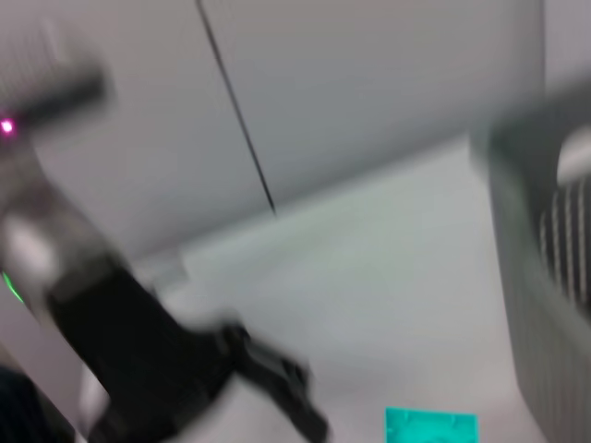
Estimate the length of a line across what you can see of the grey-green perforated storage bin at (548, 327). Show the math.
Actual size ≈ 20.5 cm
Edges: (531, 109), (531, 413)
Size in the image = 413 - 109 = 304 px
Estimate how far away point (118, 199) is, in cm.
67.7
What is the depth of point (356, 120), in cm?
69.4
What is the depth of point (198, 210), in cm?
71.2
